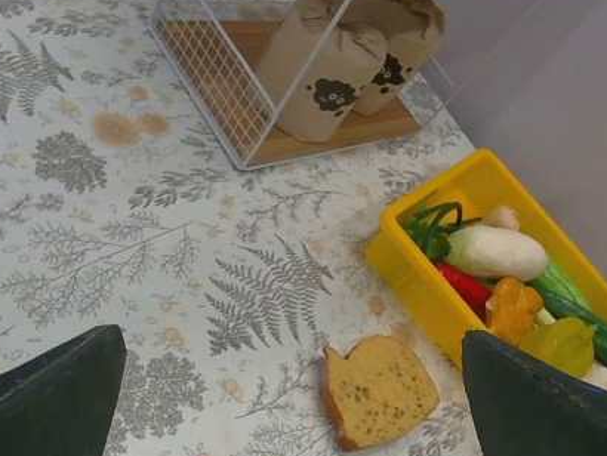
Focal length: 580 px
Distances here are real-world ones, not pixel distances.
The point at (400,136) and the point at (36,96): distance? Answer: Roughly 42.8 centimetres.
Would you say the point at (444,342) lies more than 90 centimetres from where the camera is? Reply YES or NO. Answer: NO.
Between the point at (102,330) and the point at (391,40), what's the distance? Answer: Roughly 55.9 centimetres.
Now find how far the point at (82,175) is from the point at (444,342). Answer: Roughly 36.5 centimetres.
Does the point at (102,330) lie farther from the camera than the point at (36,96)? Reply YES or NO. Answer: NO.
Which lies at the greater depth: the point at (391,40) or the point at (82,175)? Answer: The point at (391,40).
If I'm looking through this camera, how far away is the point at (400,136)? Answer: Roughly 74.5 centimetres.
